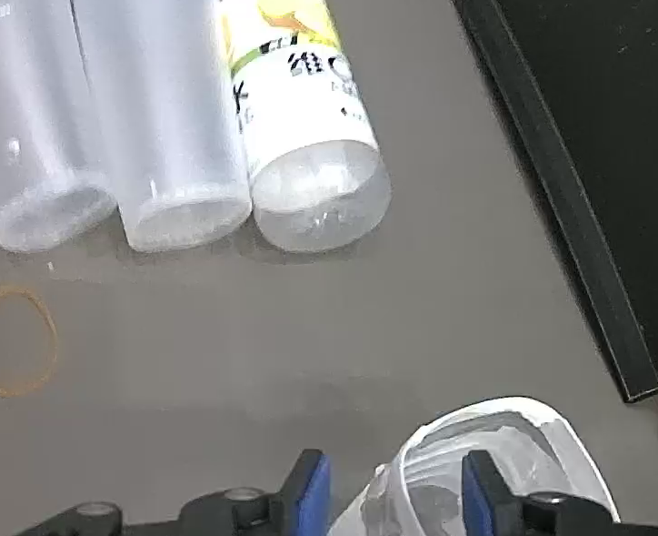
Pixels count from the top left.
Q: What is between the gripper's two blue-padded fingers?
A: A translucent, open-ended plastic container
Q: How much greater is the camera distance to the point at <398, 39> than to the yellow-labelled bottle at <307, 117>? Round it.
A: 11 cm.
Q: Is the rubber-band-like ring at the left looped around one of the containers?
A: No, it's lying on the surface
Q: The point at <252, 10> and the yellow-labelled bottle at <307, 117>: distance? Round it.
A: 8 cm.
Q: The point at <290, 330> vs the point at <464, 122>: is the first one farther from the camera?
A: No.
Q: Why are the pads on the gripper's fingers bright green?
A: The pads on the gripper's fingers are actually blue, not green.
